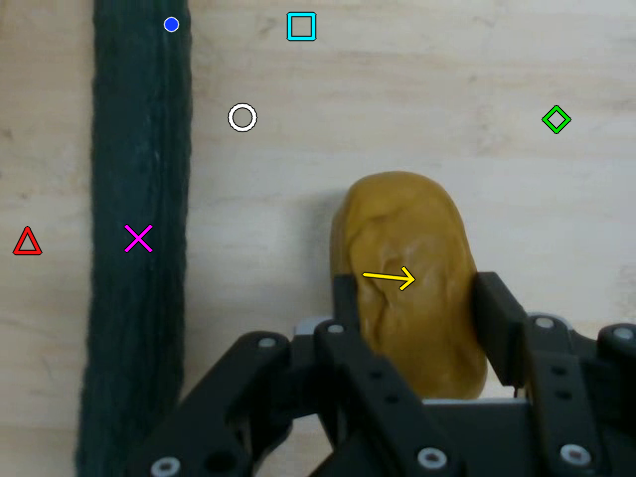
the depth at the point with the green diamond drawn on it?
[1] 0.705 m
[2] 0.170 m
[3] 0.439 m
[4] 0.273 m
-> 4
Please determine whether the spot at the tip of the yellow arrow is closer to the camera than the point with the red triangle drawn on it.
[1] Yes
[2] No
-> 1
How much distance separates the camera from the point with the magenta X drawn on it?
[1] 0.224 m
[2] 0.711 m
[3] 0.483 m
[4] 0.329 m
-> 1
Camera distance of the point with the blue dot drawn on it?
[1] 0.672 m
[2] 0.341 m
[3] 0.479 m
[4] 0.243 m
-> 4
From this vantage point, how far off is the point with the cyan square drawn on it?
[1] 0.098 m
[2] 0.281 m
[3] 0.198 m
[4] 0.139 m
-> 2
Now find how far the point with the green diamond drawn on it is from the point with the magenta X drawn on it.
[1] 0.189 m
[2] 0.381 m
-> 1
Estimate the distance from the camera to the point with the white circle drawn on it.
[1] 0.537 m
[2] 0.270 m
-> 2
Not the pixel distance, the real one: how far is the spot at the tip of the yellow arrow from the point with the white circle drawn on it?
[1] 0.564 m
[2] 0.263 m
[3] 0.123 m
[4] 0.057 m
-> 3
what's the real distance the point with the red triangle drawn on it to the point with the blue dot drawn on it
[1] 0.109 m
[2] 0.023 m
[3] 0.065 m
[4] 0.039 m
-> 1
